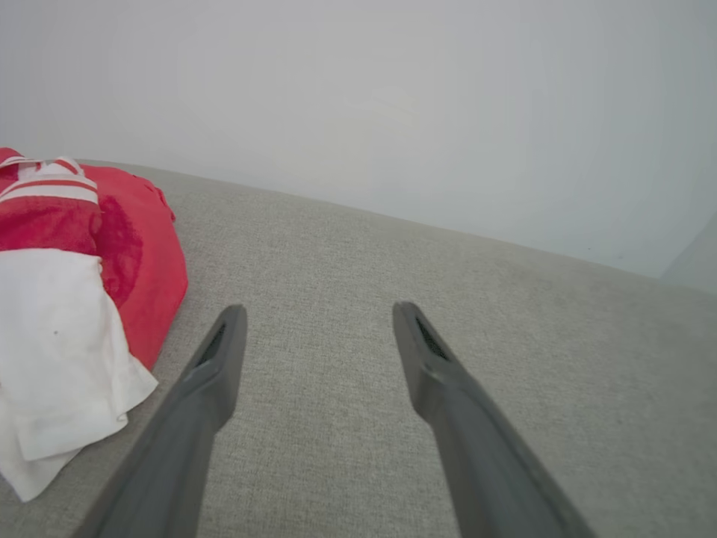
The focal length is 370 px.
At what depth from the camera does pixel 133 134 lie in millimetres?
515

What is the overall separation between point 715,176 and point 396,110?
544 mm

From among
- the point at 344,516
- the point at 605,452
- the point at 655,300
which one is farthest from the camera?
the point at 655,300

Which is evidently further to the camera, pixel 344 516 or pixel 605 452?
pixel 605 452

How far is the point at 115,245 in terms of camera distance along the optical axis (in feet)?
0.710

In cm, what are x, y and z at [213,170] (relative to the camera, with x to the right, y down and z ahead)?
(-22.8, -15.6, 55.5)

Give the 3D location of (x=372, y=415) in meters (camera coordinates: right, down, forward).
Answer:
(0.007, 0.083, 0.214)

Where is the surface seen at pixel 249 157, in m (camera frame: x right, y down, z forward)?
(-0.170, -0.174, 0.550)

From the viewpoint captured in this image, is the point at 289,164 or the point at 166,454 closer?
the point at 166,454

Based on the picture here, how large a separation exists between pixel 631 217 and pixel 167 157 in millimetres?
775

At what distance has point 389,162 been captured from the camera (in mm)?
574

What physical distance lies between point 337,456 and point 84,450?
0.402ft

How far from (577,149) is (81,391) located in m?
0.671

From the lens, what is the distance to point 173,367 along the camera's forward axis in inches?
8.10

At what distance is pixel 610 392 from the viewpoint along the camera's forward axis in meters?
0.278

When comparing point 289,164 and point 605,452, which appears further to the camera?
point 289,164

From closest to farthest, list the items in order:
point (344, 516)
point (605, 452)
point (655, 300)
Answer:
point (344, 516), point (605, 452), point (655, 300)

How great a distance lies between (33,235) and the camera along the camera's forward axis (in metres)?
0.173

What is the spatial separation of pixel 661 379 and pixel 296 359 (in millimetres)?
287

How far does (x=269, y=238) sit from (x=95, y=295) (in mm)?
178

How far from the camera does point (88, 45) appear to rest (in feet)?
1.459

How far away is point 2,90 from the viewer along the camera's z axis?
0.463 metres

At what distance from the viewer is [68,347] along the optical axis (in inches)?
5.94
